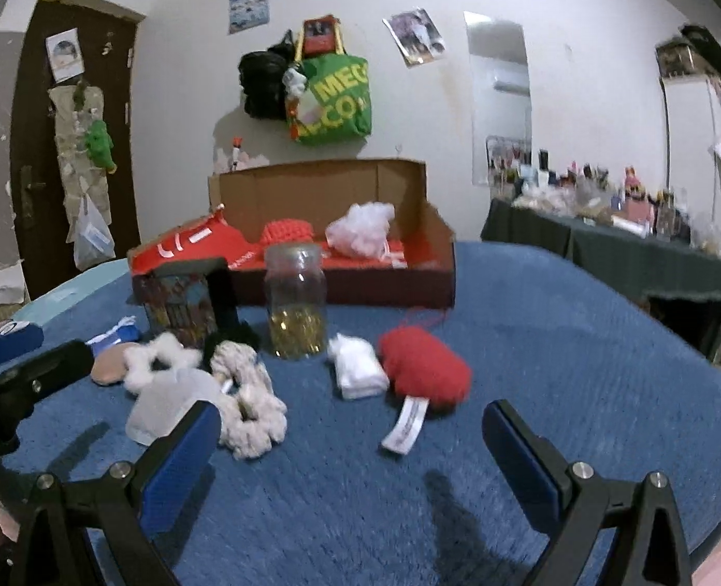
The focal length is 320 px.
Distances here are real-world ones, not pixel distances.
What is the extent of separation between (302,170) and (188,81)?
1.325m

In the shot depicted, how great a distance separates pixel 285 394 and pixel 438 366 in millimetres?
92

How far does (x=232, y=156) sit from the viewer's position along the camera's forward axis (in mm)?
1215

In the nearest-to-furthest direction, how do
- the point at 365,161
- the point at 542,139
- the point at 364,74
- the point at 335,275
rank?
the point at 335,275
the point at 365,161
the point at 364,74
the point at 542,139

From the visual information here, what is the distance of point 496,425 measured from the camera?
0.307ft

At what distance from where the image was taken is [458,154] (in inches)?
49.48

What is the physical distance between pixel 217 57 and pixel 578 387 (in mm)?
1742

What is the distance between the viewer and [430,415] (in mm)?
161

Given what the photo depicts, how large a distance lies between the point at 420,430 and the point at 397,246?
37.7 cm

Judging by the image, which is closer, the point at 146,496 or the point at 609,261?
the point at 146,496

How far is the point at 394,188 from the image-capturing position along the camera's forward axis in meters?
0.492

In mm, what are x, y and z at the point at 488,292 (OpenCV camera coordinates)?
(140, -2, 328)

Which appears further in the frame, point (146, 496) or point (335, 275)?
point (335, 275)

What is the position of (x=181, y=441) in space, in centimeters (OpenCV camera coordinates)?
(-5.1, 4.2, 7.3)

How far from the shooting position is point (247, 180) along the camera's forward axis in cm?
50.3

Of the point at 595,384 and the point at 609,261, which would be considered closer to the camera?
the point at 595,384

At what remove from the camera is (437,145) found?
124.9cm

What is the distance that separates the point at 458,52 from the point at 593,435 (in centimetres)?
152.1

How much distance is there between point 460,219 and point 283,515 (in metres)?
1.421

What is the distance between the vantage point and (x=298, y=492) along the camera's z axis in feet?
0.379

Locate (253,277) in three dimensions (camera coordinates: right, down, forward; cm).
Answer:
(-9.8, -1.5, 28.1)

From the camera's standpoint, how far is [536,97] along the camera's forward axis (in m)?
1.108

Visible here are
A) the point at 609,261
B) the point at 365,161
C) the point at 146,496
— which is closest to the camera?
the point at 146,496
